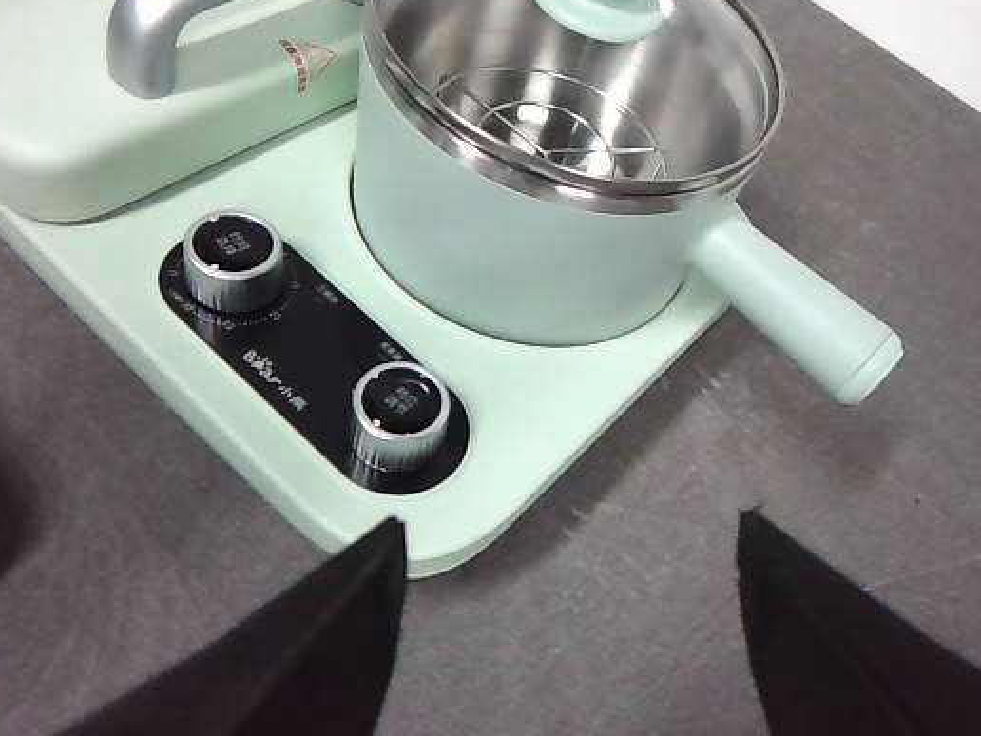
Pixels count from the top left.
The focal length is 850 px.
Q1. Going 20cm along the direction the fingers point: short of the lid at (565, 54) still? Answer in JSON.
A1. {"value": true}

